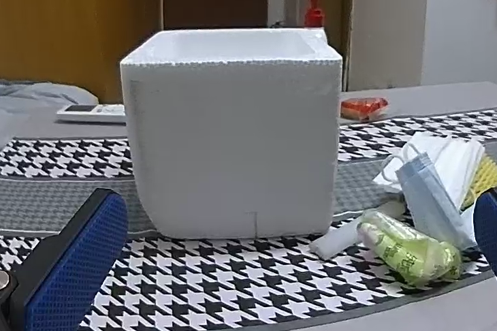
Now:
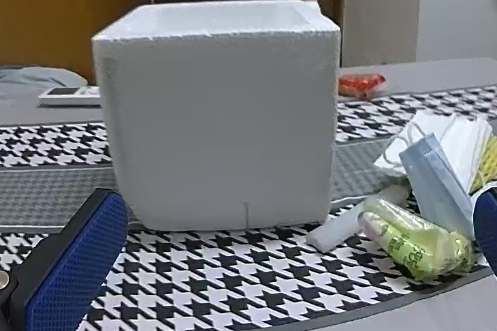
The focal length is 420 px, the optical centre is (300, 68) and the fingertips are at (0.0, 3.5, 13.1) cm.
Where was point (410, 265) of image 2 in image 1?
[403, 270]
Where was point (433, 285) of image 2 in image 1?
[424, 290]
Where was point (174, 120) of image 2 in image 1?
[193, 138]
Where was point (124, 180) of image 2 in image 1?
[145, 193]
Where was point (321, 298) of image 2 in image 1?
[322, 299]
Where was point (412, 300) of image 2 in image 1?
[405, 303]
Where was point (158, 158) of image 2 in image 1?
[176, 172]
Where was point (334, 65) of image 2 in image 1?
[337, 90]
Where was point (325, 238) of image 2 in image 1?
[326, 247]
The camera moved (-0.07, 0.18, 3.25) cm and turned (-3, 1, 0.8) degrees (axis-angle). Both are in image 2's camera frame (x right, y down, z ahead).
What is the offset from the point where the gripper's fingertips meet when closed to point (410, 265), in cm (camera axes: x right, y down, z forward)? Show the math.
Same point in image 1: (403, 270)
Lens distortion: too large to triangulate
Depth by eye ≈ 23.9 cm
Right of the camera ≈ 7.0 cm
Down from the camera ≈ 12.5 cm
Offset = (right, down, depth) - fingertips = (7.0, 12.5, 23.9) - (0.0, 3.5, 13.1) = (7.0, 9.0, 10.8) cm
Between the fingers? no
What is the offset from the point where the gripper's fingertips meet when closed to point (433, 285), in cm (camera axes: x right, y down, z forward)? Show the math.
Same point in image 1: (424, 290)
Lens distortion: too large to triangulate
Depth by eye ≈ 24.1 cm
Right of the camera ≈ 8.8 cm
Down from the camera ≈ 14.4 cm
Offset = (right, down, depth) - fingertips = (8.8, 14.4, 24.1) - (0.0, 3.5, 13.1) = (8.8, 10.9, 11.0) cm
Between the fingers? no
